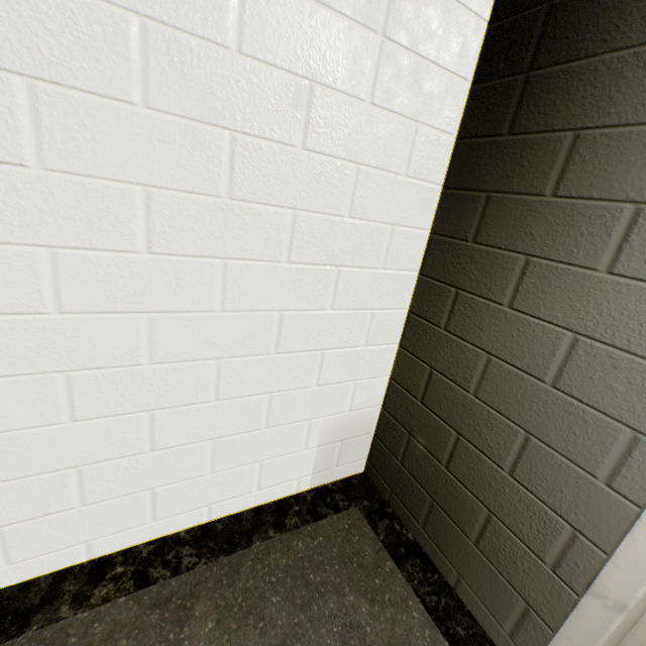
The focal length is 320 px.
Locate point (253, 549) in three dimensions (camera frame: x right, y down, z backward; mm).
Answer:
(-269, 882, -1257)

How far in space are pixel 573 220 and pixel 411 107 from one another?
60 cm

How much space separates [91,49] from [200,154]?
10.4 inches

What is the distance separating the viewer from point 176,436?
111 cm

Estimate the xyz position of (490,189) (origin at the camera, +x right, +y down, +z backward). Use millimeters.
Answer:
(553, -442, -1068)

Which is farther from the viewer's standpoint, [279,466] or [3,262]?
[279,466]

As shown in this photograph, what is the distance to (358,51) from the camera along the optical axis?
907 mm

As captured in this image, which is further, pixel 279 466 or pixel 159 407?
pixel 279 466

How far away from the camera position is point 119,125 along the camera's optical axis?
2.39ft

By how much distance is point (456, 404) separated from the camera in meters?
1.21

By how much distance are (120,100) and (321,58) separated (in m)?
0.52

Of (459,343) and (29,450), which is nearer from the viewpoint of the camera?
(29,450)

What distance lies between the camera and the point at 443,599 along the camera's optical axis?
1.21 metres

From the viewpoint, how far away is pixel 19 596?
101 centimetres

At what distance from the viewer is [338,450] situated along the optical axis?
5.12ft

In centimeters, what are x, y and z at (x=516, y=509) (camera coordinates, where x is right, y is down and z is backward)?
(61, 59, -103)

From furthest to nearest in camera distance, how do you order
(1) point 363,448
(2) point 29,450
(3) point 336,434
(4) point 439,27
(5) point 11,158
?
(1) point 363,448 → (3) point 336,434 → (4) point 439,27 → (2) point 29,450 → (5) point 11,158

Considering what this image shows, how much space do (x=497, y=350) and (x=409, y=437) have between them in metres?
0.58

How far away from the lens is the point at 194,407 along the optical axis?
110 cm

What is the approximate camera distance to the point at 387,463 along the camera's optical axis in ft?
5.12

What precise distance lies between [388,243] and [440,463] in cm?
89

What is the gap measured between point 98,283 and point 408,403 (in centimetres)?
121

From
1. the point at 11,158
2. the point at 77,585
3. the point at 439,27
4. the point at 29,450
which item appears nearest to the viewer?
the point at 11,158
